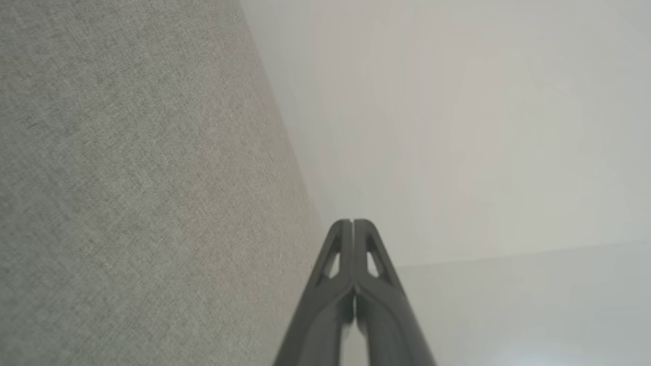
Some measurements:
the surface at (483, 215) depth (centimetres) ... 64.0
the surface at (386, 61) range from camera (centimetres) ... 50.7
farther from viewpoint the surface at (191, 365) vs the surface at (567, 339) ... surface at (567, 339)
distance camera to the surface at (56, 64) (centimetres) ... 15.9
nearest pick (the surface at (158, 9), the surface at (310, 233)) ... surface at (158, 9)
